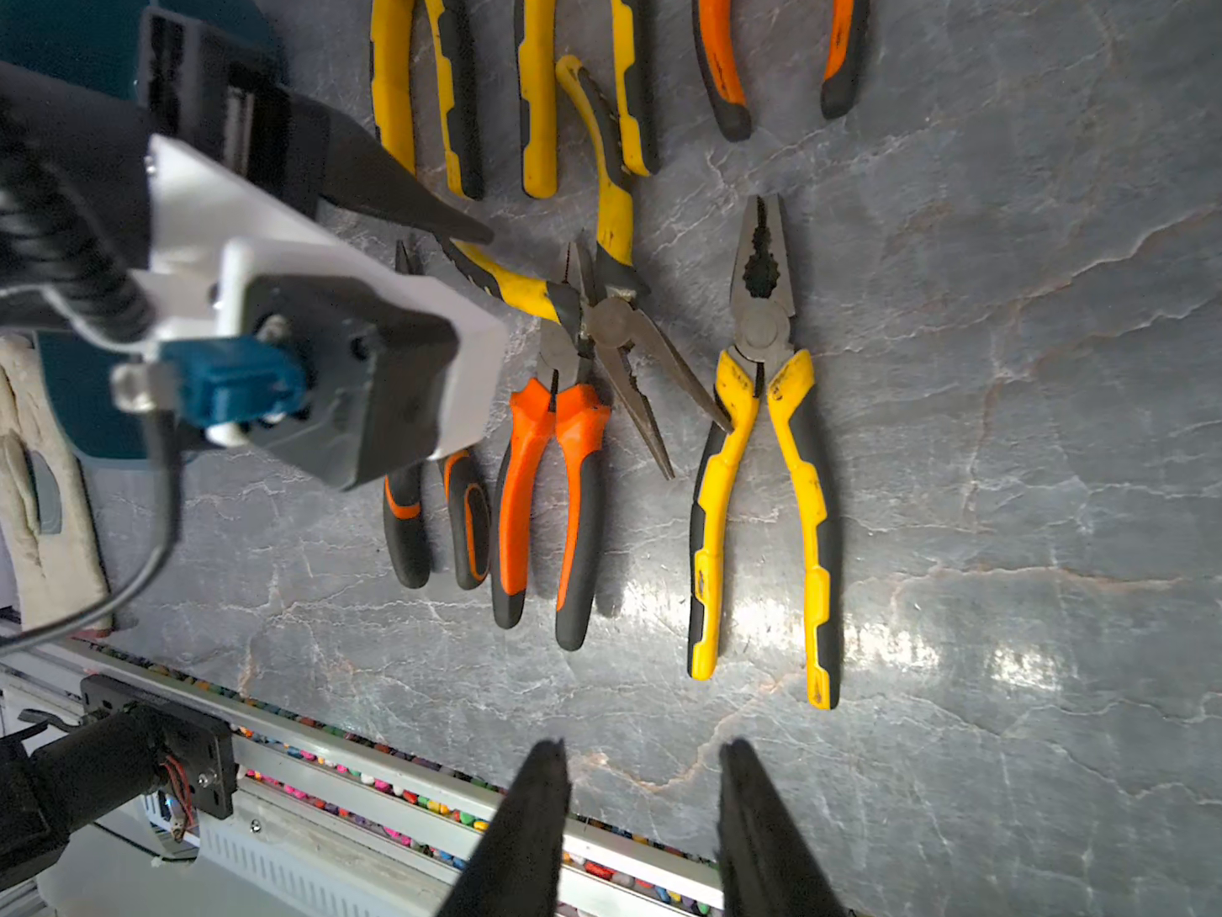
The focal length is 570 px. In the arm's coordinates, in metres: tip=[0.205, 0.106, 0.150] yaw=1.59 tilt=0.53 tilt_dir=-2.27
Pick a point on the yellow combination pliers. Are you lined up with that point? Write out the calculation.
Yellow combination pliers: at (812, 493)
Spot straight below the gripper: (784, 548)
Error right in the picture ≈ 0.011 m
Error up in the picture ≈ 0.024 m
Picture right, in the arm's axes = (cos(yaw), sin(yaw)) = (cos(1.59), sin(1.59)) = (-0.019, 1.000)
Picture up, in the arm's axes = (-sin(yaw), cos(yaw)) = (-1.000, -0.019)
Move = error right × picture right + error up × picture up = 0.011 × (-0.019, 1.000) + 0.024 × (-1.000, -0.019) = (-0.024, 0.011) m
Goal = tip + move = (0.205, 0.106) + (-0.024, 0.011) = (0.181, 0.117) m
Length of the move = √((-0.024)² + 0.011²) = 0.026 m
Lined up (within 0.02 m)? 0.026 ≥ 0.02, so no
